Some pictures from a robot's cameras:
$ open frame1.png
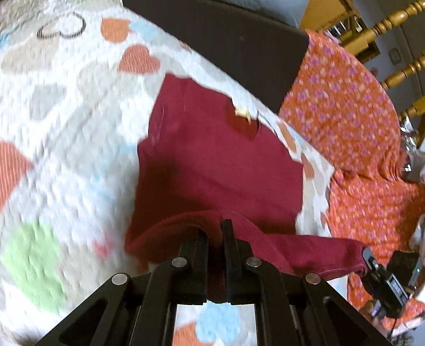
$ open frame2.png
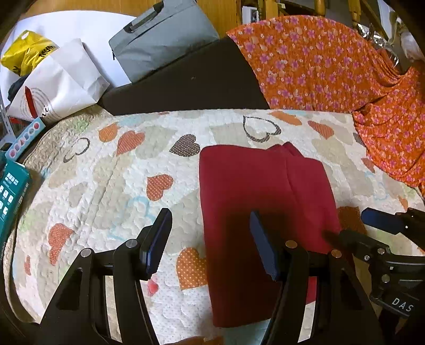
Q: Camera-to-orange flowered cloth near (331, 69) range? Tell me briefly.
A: I'd estimate 369 mm.
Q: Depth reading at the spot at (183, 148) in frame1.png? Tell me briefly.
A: Looks like 292 mm.
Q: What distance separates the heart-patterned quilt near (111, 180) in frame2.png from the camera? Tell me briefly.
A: That's 310 mm.
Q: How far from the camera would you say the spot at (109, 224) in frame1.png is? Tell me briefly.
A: 201 mm from the camera.
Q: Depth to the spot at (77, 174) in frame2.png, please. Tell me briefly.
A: 315 mm, roughly.
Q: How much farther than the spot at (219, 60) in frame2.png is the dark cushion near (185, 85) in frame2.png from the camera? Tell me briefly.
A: My estimate is 64 mm.
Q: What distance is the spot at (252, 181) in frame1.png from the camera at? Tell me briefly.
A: I'd say 355 mm.
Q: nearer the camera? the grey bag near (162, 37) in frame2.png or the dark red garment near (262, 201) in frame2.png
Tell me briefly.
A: The dark red garment is closer.
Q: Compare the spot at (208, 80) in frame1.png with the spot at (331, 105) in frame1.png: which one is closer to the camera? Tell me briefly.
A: The nearer one is the spot at (208, 80) in frame1.png.
